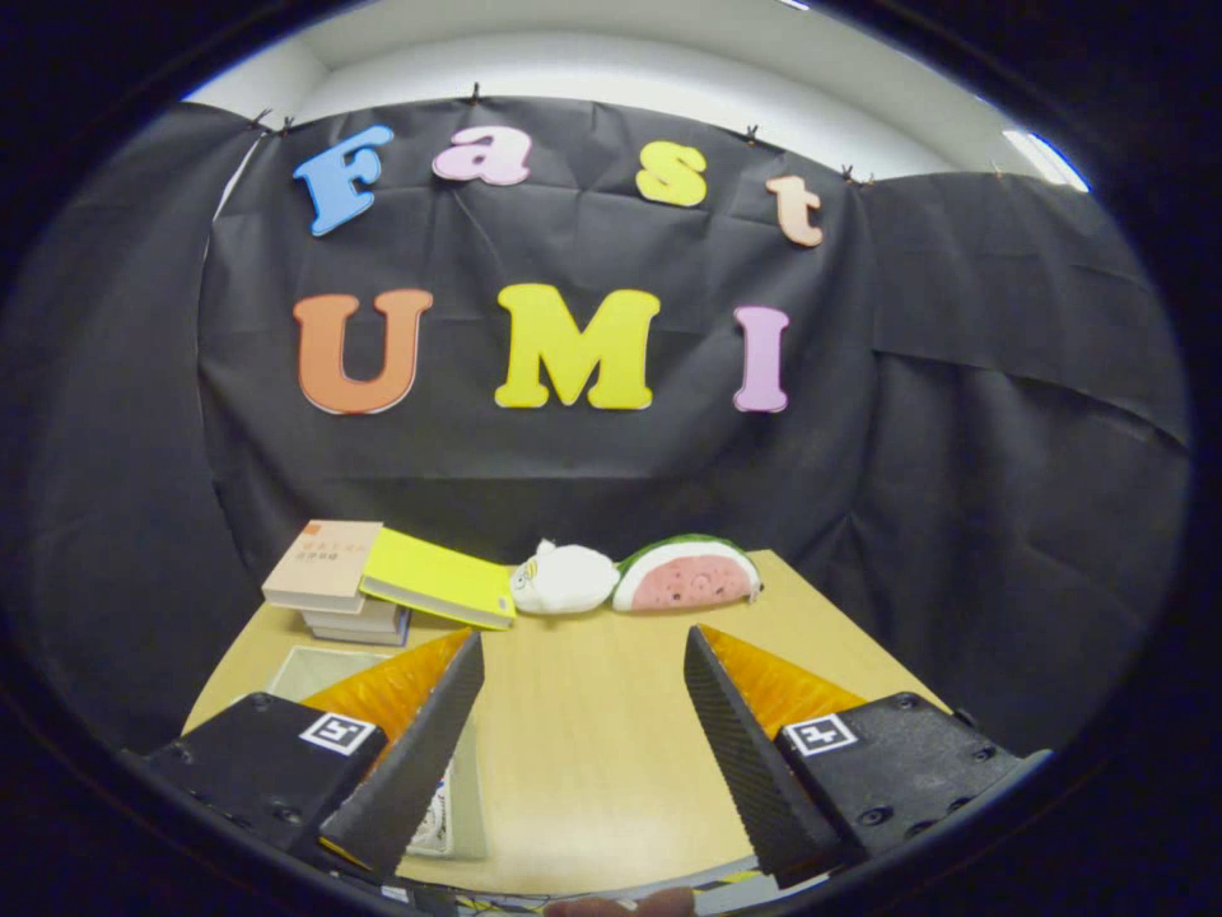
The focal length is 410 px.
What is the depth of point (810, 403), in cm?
100.3
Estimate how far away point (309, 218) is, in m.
0.60
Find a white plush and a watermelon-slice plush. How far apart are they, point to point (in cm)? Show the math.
White plush: pixel (563, 581), depth ~ 63.5 cm
Watermelon-slice plush: pixel (688, 571), depth ~ 67.1 cm
Gap in the image plane ~ 21.1 cm
Depth gap = 67.1 - 63.5 = 3.6 cm
Total distance = sqrt(gap in the image plane**2 + depth gap**2) = sqrt(21.1**2 + 3.6**2) = 21.4 cm
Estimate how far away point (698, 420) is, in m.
0.93
